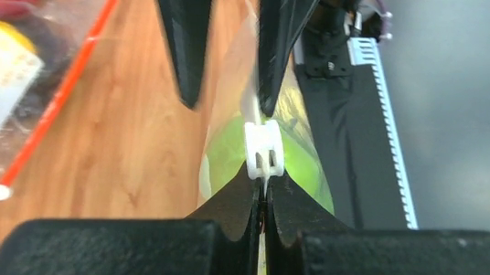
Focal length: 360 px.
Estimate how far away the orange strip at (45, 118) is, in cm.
40.7
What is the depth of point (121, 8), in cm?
53.6
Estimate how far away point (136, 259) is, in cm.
3.1
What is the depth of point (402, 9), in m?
0.592
